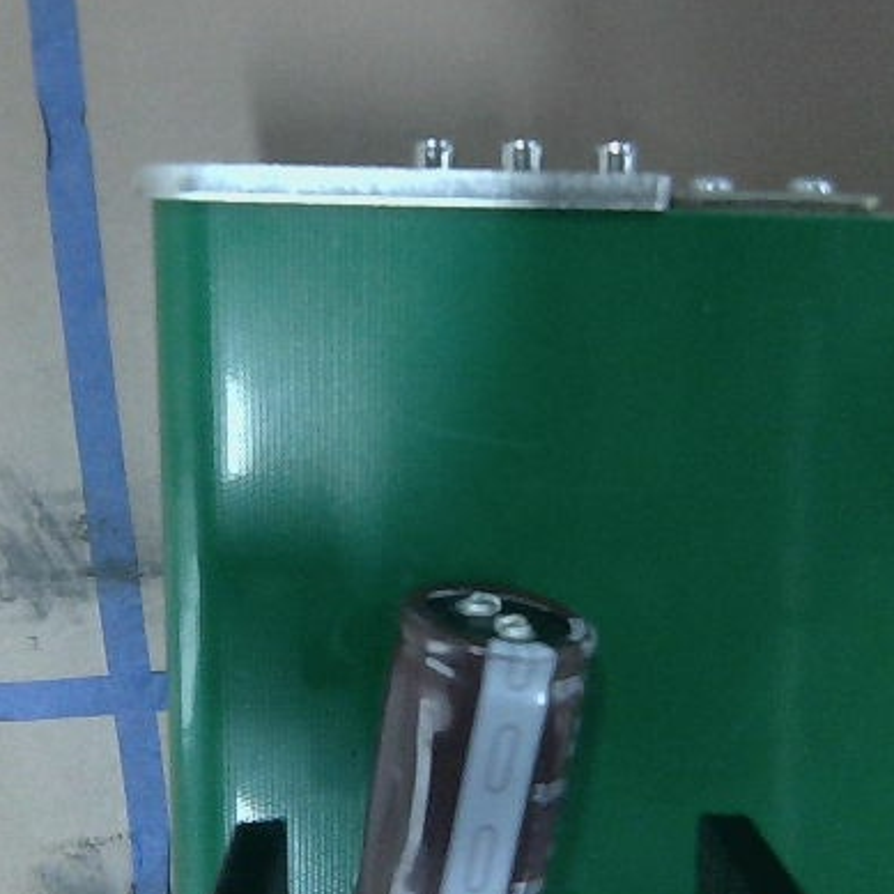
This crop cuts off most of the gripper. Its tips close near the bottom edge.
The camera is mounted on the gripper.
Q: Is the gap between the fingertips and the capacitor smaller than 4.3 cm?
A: yes
